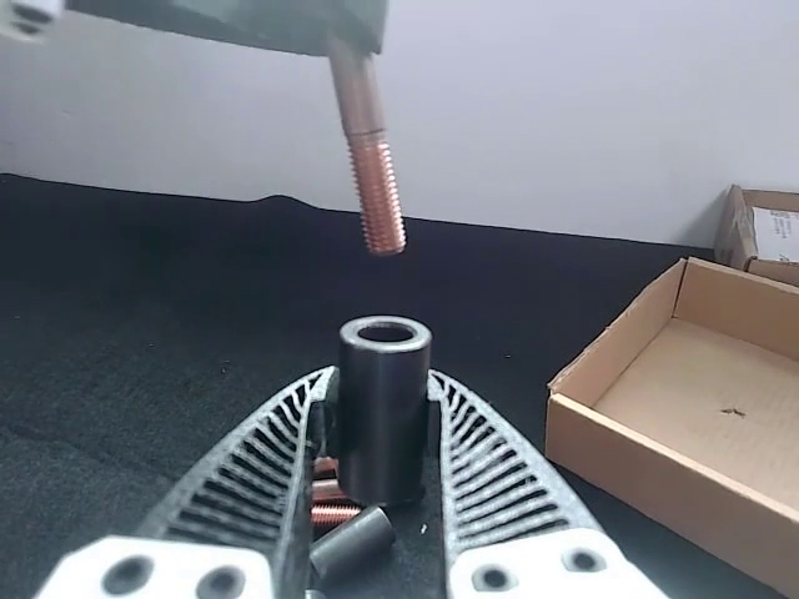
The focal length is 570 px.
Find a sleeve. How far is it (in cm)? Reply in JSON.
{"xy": [383, 431], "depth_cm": 12.0}
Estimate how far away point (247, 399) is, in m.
0.323
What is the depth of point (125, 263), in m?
0.471
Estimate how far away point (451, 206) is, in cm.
48.5
